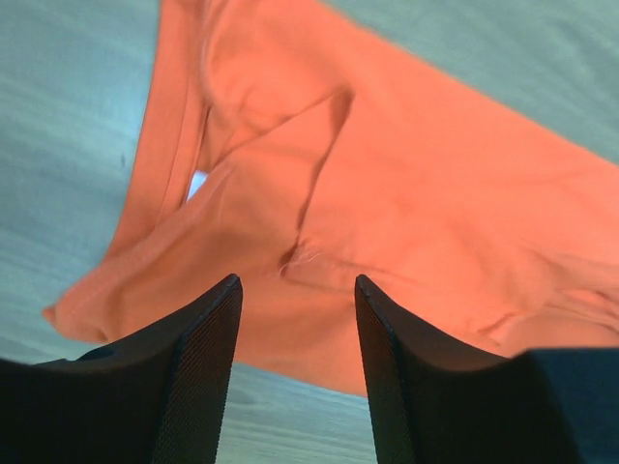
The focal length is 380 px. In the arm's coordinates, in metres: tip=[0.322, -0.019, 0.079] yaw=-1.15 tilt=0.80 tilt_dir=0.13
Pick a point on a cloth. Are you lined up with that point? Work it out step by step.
Cloth: pixel (353, 161)
Where the gripper would land, going straight down: (271, 260)
Gap right in the picture ~ 0.050 m
Gap up in the picture ~ 0.052 m
Picture right, in the arm's axes = (cos(yaw), sin(yaw)) = (cos(-1.15), sin(-1.15)) = (0.408, -0.913)
Picture up, in the arm's axes = (-sin(yaw), cos(yaw)) = (0.913, 0.408)
Move = gap right * picture right + gap up * picture up = 0.050 * (0.408, -0.913) + 0.052 * (0.913, 0.408) = (0.068, -0.024) m
New position = tip + move = (0.322, -0.019) + (0.068, -0.024) = (0.390, -0.043) m
Length of the move = sqrt(0.068**2 + (-0.024)**2) = 0.072 m
Lined up (within 0.02 m)? 0.072 >= 0.02, so no
